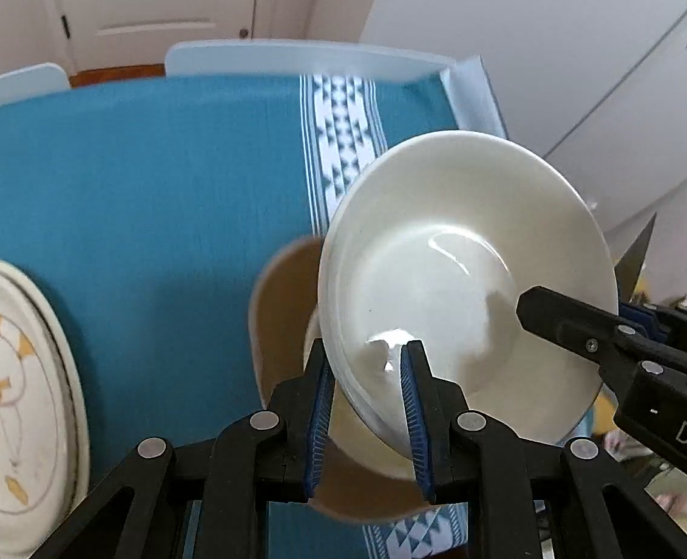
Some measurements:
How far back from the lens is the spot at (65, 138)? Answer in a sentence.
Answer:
The range from the camera to the spot at (65, 138) is 0.221 metres.
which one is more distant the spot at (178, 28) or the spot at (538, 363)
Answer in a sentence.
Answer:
Between the spot at (178, 28) and the spot at (538, 363), the one lying at greater depth is the spot at (178, 28).
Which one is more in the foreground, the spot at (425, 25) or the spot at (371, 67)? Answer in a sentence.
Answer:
In the comparison between the spot at (425, 25) and the spot at (371, 67), the closer to the camera is the spot at (371, 67).
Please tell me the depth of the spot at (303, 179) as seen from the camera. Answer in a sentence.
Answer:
The z-distance from the camera to the spot at (303, 179) is 0.256 metres.
